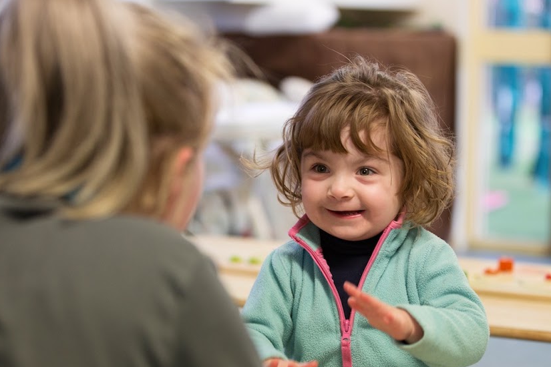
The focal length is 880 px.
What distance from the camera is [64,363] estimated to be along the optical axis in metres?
0.62

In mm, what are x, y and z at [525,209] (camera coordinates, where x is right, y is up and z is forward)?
(1256, -133, 4431)

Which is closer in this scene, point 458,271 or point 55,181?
point 55,181

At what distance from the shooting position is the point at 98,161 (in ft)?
2.17

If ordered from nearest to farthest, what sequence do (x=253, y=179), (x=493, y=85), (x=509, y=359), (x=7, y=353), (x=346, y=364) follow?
(x=7, y=353) → (x=346, y=364) → (x=509, y=359) → (x=253, y=179) → (x=493, y=85)

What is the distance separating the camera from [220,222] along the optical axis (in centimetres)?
342

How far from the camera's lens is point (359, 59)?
1.30 metres

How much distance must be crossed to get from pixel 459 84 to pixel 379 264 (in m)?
2.93

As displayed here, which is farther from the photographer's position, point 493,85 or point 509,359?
point 493,85

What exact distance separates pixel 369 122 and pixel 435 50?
2.70m

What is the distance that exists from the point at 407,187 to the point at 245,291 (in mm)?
509

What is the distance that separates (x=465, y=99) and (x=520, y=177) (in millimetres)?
670

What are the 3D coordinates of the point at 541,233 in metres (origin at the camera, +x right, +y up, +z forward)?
(1.25, -0.24, 4.16)

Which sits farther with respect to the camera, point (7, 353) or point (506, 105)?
point (506, 105)

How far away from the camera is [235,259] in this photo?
1841mm

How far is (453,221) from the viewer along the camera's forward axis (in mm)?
4052

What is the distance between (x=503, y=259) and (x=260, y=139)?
4.74 feet

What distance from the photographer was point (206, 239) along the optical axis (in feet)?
7.03

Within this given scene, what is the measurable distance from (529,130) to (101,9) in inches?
153

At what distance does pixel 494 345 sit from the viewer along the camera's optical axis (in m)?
2.92

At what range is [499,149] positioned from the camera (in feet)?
14.2

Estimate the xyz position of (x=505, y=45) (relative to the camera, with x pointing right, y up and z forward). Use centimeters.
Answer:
(102, 62, 394)

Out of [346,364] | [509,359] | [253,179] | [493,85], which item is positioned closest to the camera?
[346,364]
